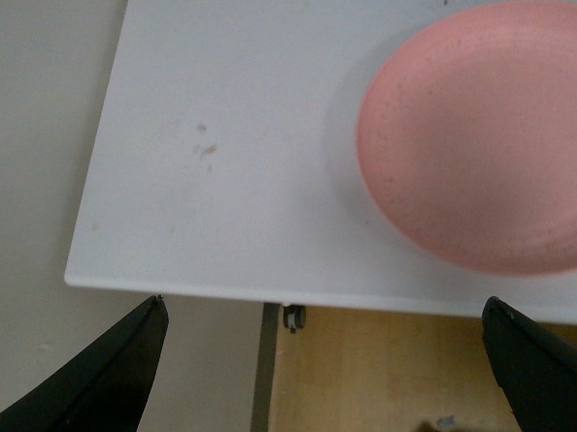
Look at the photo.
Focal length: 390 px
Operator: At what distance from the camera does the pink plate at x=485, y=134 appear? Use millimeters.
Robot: 319 mm
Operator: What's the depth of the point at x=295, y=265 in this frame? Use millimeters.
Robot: 339 mm
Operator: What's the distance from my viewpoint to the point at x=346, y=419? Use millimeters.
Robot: 1021 mm
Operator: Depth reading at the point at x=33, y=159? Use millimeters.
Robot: 405 mm
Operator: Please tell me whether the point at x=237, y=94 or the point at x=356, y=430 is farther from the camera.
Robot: the point at x=356, y=430
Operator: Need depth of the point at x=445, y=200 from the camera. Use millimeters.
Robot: 313 mm
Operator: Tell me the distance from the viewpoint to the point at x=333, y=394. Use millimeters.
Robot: 1045 mm
